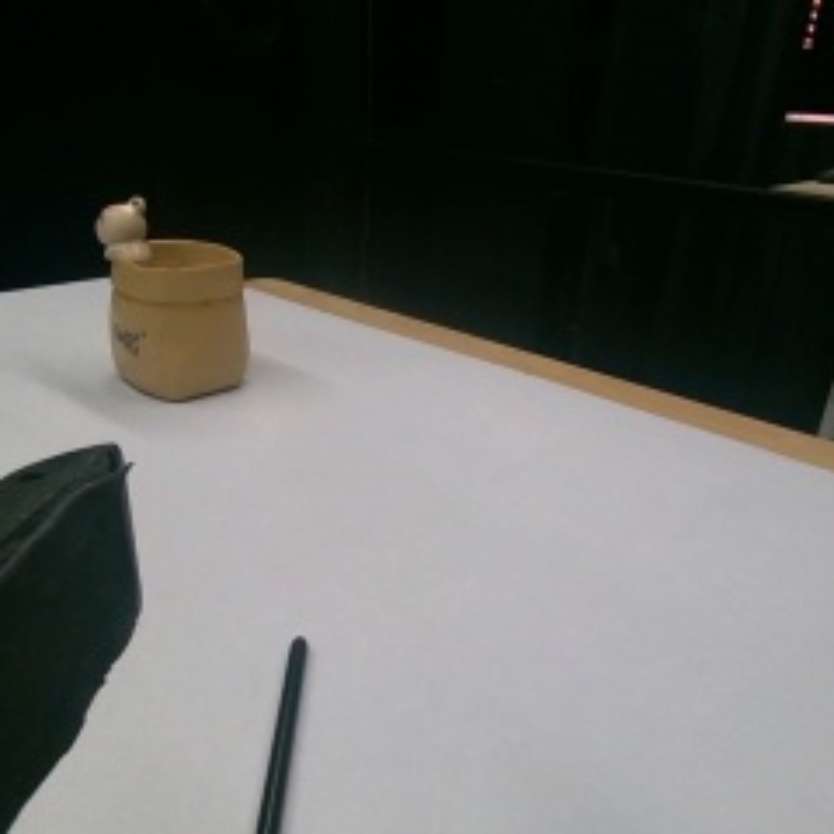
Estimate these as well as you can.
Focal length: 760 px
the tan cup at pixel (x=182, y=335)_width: 3 in.
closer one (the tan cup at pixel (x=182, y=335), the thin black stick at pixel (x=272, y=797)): The thin black stick.
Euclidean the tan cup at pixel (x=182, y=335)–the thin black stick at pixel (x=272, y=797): 11 in.
